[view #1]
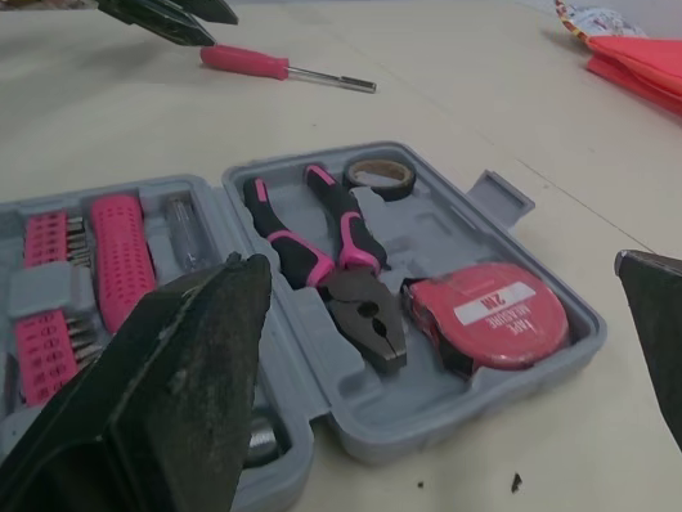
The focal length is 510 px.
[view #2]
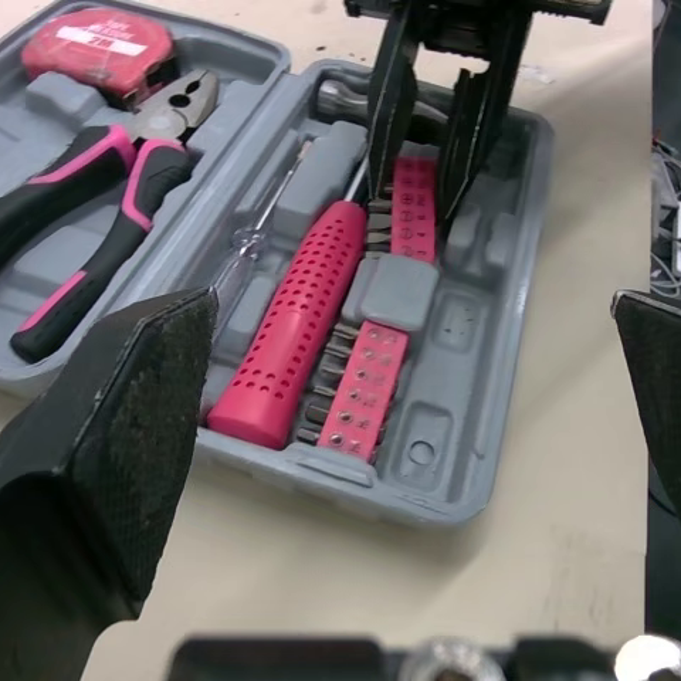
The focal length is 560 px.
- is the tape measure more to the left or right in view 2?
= left
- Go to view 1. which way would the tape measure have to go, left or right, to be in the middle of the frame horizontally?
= left
